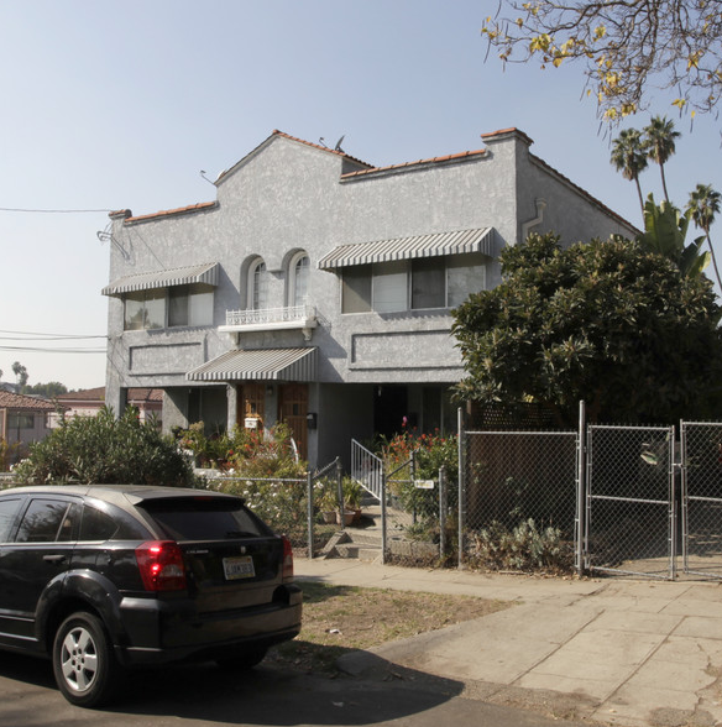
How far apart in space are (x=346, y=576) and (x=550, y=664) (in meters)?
4.41

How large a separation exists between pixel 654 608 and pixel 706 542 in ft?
13.2

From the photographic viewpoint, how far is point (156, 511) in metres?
6.15

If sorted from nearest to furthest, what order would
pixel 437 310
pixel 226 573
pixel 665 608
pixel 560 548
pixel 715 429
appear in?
1. pixel 226 573
2. pixel 665 608
3. pixel 560 548
4. pixel 715 429
5. pixel 437 310

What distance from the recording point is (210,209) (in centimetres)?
2058

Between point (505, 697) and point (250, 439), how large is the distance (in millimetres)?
11244

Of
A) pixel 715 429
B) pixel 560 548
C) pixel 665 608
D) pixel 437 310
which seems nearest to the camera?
pixel 665 608

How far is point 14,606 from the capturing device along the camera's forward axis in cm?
634

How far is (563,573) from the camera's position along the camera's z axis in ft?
34.0

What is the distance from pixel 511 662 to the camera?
22.9 feet

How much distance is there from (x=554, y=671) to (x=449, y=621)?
178cm

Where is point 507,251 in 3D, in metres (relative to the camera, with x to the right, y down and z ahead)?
(2.39, -1.83, 13.30)

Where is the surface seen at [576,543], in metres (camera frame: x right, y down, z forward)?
(2.77, 2.31, 10.47)

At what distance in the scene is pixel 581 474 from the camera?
10.1 meters

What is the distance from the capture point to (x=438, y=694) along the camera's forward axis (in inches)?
248

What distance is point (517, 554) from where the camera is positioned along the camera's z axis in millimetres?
10694

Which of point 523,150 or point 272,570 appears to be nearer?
point 272,570

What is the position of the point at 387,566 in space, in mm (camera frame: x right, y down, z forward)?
(378, 2898, 11595)

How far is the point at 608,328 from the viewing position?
11.5 m

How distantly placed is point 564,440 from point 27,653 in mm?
8444

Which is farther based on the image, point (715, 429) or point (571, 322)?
point (715, 429)

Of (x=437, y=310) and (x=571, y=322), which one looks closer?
(x=571, y=322)

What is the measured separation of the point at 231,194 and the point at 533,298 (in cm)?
1057
